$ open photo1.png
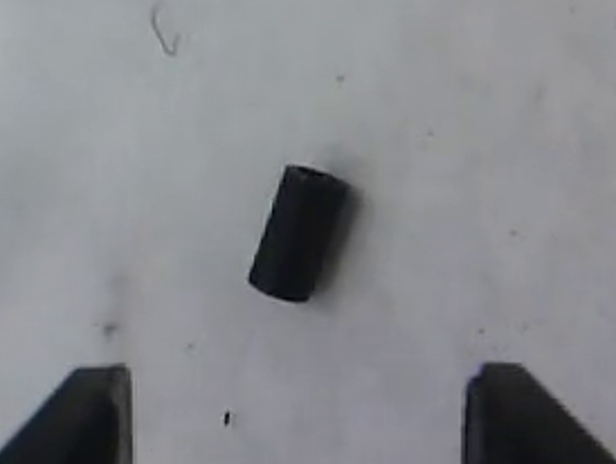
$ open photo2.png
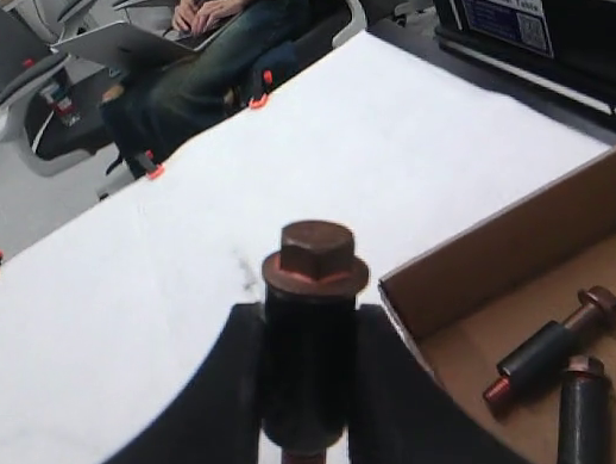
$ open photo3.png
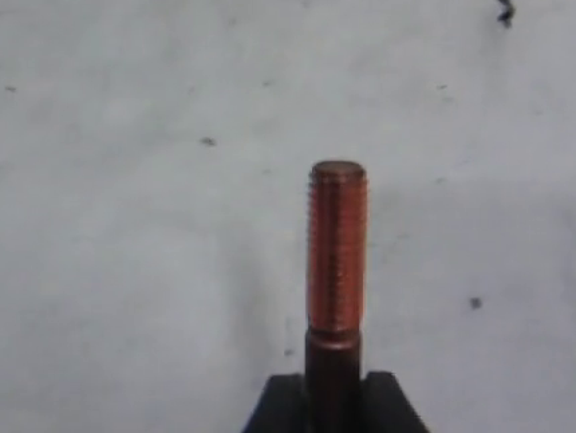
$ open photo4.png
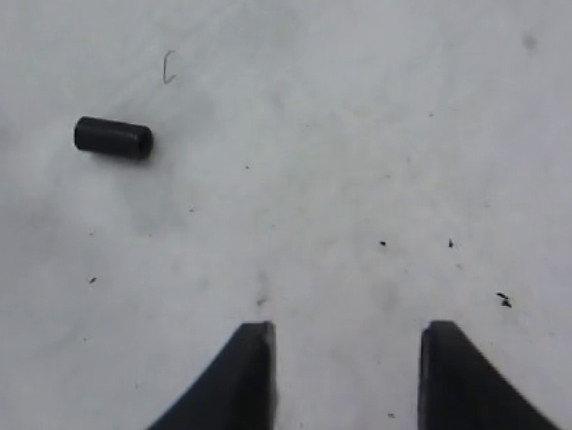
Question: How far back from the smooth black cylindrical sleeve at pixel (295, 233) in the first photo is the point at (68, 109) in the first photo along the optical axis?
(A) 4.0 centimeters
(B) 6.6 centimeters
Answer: (B) 6.6 centimeters

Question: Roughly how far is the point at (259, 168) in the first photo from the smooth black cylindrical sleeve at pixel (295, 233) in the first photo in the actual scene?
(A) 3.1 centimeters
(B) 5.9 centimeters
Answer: (A) 3.1 centimeters

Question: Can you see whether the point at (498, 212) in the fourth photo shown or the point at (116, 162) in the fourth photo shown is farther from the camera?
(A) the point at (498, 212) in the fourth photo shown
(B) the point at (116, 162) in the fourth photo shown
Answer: (B) the point at (116, 162) in the fourth photo shown

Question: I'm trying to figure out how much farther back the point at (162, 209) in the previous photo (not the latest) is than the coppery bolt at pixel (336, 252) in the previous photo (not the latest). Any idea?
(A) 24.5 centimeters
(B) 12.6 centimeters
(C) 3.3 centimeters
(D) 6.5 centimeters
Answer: (D) 6.5 centimeters

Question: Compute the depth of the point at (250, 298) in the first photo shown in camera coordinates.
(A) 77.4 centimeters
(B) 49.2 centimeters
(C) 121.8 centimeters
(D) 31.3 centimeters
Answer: (D) 31.3 centimeters

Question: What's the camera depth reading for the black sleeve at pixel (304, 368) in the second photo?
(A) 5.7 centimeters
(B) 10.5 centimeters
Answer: (B) 10.5 centimeters

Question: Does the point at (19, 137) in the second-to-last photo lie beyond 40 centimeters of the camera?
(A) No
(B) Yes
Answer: (A) No

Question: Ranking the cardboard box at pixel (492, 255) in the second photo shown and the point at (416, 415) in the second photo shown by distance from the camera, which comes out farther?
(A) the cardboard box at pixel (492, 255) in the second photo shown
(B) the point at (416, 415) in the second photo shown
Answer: (A) the cardboard box at pixel (492, 255) in the second photo shown

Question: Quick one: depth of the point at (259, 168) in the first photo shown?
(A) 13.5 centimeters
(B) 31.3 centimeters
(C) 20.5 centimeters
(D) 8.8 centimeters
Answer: (B) 31.3 centimeters

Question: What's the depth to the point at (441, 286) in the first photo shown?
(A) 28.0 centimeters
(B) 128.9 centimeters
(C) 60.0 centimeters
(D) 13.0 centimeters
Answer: (A) 28.0 centimeters

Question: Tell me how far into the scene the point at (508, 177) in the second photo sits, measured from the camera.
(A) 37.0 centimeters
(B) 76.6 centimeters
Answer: (A) 37.0 centimeters

